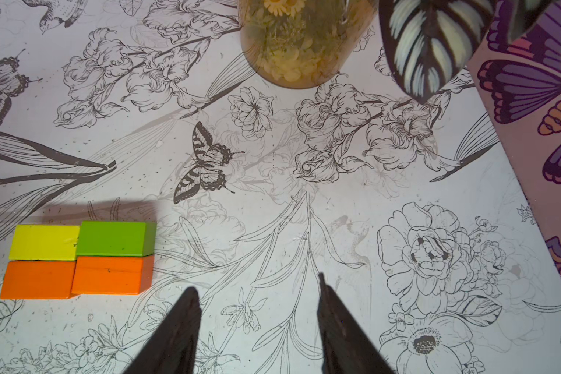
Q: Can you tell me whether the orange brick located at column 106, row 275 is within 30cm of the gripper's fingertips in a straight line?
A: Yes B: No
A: A
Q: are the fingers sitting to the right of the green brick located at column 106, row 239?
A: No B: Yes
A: B
